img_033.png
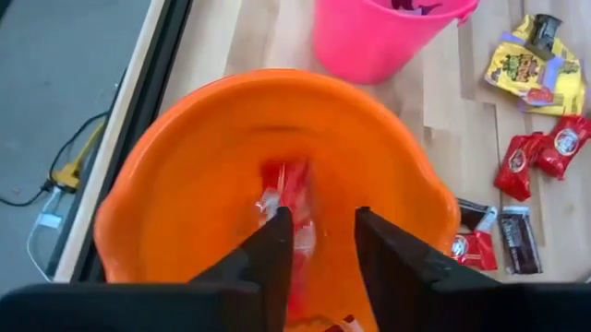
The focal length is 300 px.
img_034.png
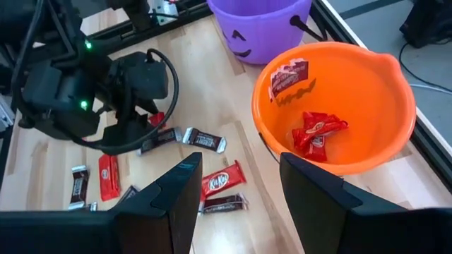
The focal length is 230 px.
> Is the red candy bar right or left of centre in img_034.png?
left
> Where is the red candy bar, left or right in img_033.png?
right
